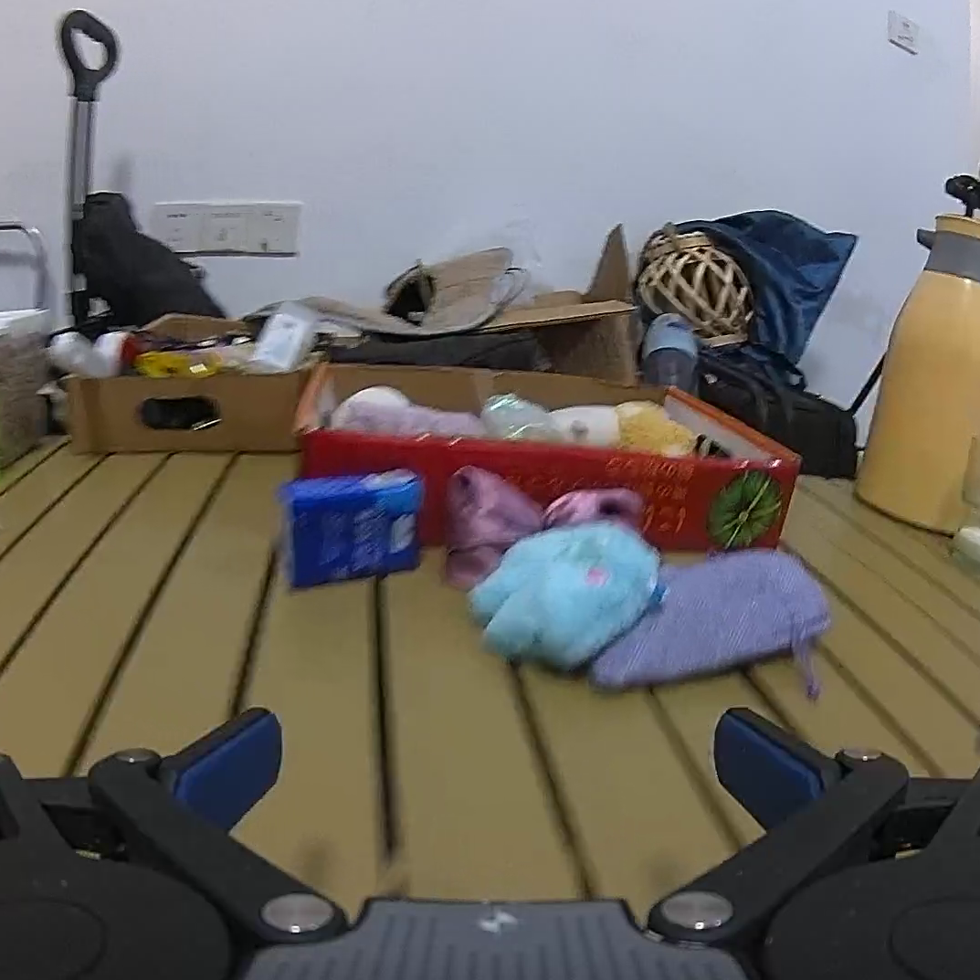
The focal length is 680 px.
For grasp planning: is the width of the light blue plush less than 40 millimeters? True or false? false
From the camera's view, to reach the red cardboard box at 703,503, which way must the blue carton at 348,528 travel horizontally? right
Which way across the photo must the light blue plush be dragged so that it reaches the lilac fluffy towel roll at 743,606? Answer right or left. right
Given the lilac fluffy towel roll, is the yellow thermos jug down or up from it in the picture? up
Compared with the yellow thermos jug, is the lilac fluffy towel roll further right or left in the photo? left
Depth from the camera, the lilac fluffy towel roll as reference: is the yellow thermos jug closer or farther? farther
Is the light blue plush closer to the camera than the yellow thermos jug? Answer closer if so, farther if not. closer
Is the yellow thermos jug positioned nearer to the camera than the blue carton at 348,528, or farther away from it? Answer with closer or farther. farther
